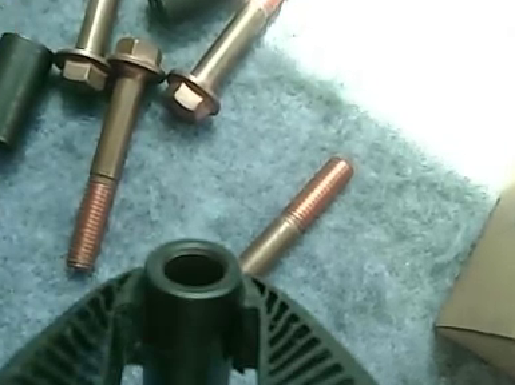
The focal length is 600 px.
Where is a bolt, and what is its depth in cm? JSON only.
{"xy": [134, 63], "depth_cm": 18.9}
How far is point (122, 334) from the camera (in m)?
0.108
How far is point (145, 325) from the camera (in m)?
0.117
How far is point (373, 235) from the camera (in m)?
0.199
